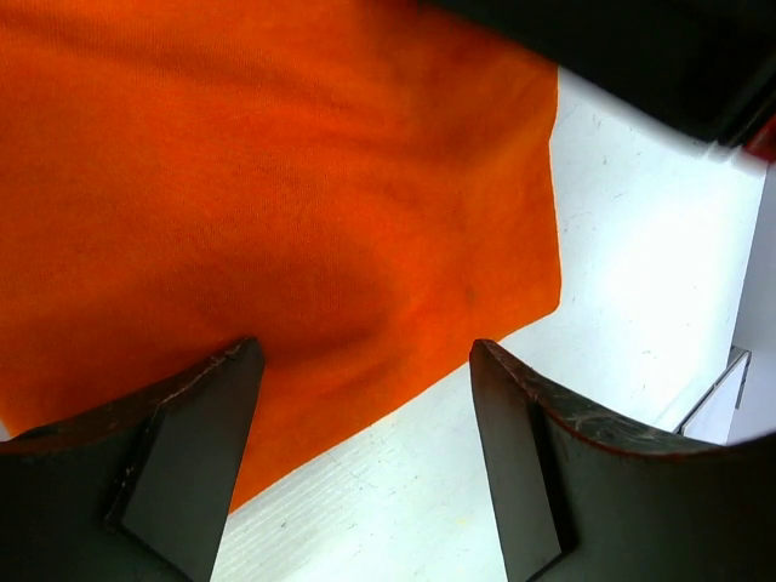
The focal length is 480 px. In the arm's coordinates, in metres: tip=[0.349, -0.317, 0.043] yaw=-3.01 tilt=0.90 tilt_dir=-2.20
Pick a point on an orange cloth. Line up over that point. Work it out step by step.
Orange cloth: pixel (313, 178)
Going straight down, the gripper lands at: (332, 335)
Offset right in the image ≈ -0.004 m
Offset up in the image ≈ 0.052 m
Image right, in the arm's axes = (cos(yaw), sin(yaw)) = (cos(-3.01), sin(-3.01)) = (-0.991, -0.131)
Image up, in the arm's axes = (-sin(yaw), cos(yaw)) = (0.131, -0.991)
Move = offset right * image right + offset up * image up = -0.004 * (-0.991, -0.131) + 0.052 * (0.131, -0.991) = (0.011, -0.051) m
Goal = tip + move = (0.349, -0.317) + (0.011, -0.051) = (0.360, -0.368) m
Distance to move = sqrt(0.011^2 + (-0.051)^2) = 0.052 m
Lined up before moving (within 0.02 m)? 0.052 >= 0.02, so no
